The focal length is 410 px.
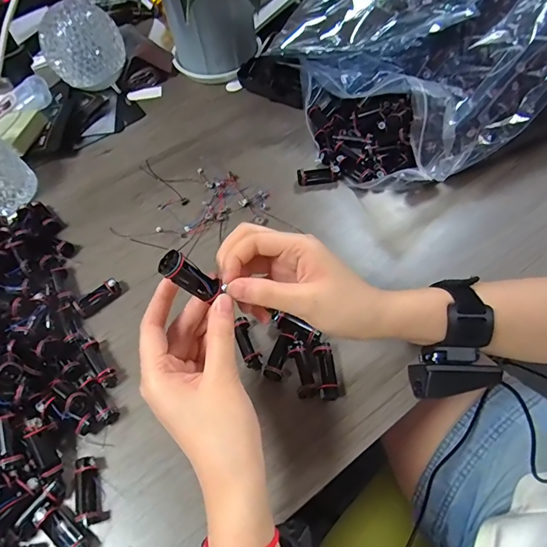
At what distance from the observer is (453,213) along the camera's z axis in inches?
17.91

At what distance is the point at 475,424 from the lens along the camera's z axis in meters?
0.467

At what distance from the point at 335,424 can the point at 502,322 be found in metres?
0.159

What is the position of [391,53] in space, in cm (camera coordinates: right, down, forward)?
(14.4, -26.8, 50.1)

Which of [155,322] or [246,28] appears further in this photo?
[246,28]

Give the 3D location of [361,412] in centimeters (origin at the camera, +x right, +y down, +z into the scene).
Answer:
(7.6, 12.0, 35.5)

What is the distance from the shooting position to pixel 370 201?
0.472 meters

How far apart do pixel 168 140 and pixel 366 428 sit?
1.377ft

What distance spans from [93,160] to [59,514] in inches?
15.72

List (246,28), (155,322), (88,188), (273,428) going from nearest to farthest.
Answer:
(155,322), (273,428), (88,188), (246,28)

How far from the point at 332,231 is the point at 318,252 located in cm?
16.8

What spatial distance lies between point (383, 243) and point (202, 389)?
0.868ft

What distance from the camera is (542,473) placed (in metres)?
0.434

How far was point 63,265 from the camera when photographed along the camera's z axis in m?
0.450

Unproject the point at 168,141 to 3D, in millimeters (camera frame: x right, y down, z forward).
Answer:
(-138, -173, 538)

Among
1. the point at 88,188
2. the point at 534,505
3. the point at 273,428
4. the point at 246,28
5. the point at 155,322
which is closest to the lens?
the point at 155,322

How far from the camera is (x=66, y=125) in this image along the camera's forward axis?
54.8 centimetres

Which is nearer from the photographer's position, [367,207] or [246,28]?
[367,207]

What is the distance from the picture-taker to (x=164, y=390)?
0.251 m

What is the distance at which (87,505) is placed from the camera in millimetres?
326

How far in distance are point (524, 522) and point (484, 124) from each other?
0.390 metres

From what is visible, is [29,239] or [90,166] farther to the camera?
[90,166]

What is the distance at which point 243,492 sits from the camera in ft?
0.776
